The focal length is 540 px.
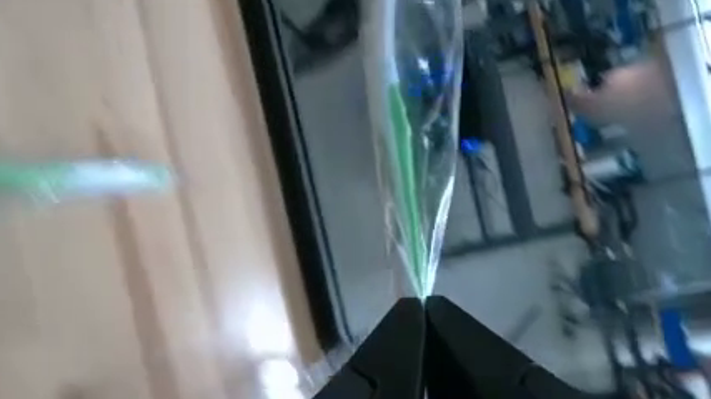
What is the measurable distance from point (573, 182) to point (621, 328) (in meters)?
1.25

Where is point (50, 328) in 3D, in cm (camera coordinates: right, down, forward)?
(-12.0, 5.1, 21.4)

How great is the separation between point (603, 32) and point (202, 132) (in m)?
3.62

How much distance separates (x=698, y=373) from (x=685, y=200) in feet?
3.76

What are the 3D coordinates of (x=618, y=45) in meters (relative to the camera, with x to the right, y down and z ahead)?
(1.655, -0.966, 3.357)

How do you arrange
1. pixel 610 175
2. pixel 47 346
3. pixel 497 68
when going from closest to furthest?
pixel 47 346 < pixel 610 175 < pixel 497 68

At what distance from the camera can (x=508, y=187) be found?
3231mm

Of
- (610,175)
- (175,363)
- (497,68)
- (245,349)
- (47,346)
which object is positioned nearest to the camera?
(47,346)

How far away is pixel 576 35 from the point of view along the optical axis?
3.41 m

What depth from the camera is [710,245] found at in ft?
10.80

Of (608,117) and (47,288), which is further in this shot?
(608,117)

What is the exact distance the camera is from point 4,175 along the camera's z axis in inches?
8.44

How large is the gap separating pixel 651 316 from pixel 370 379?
3.97m

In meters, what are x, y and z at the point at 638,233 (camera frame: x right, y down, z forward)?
(1.839, 0.222, 3.414)

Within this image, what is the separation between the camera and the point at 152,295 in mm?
260

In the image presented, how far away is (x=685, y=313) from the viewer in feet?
11.07

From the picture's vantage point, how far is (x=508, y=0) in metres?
3.17

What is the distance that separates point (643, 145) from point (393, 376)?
3.78m

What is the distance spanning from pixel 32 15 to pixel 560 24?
3.67 meters

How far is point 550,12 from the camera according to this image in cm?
347.5

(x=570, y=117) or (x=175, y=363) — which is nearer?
(x=175, y=363)

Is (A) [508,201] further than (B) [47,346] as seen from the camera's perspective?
Yes

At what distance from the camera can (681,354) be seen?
3.40 metres
